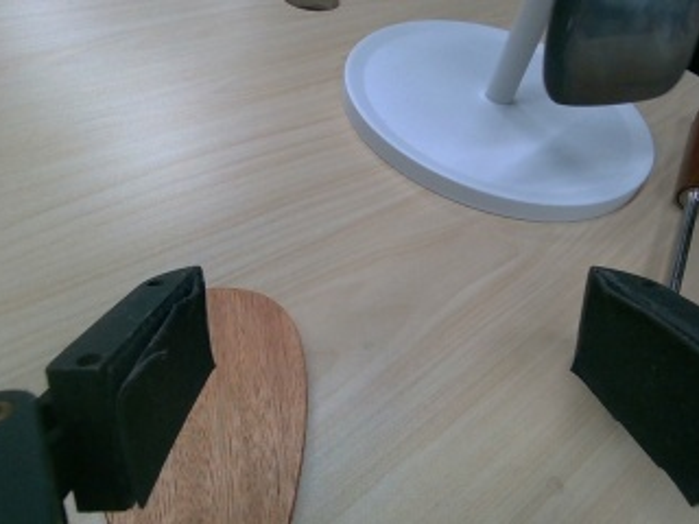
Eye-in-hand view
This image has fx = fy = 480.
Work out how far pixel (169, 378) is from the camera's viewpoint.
I'd say 7.8cm.
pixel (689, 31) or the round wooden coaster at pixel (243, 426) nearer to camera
the round wooden coaster at pixel (243, 426)
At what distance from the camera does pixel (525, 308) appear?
Pixel (525, 308) sits about 22.1cm away.
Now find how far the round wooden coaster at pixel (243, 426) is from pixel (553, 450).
They're about 11.6cm apart.
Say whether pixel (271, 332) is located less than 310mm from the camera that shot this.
yes
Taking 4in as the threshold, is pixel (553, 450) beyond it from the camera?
yes
